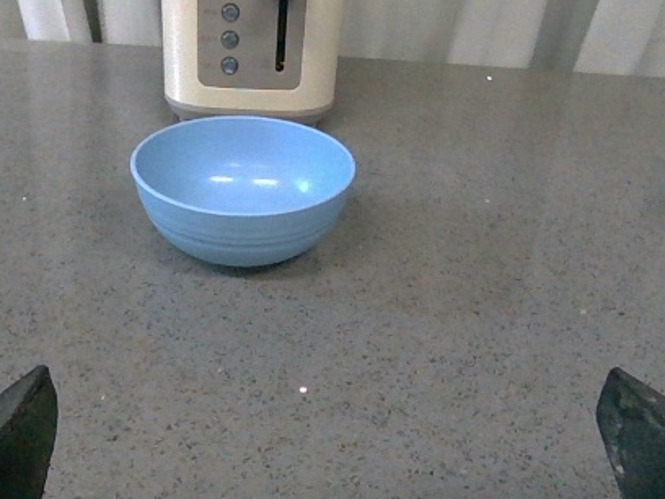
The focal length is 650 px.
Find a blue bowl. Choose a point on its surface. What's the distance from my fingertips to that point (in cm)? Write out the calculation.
Where the fingertips would meet: pixel (317, 391), depth ≈ 10.2 cm
Blue bowl: pixel (240, 191), depth ≈ 45.6 cm
Forward = object depth - fingertip depth = 45.6 - 10.2 = 35.4 cm
Right of the fingertips ≈ -2.3 cm
Down from the fingertips ≈ -6.5 cm
Straight-line distance = sqrt(forward^2 + right^2 + down^2) = sqrt(35.4^2 + (-2.3)^2 + (-6.5)^2) = 36.1 cm
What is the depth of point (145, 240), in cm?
42.1
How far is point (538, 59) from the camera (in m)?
0.788
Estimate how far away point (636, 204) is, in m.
0.494
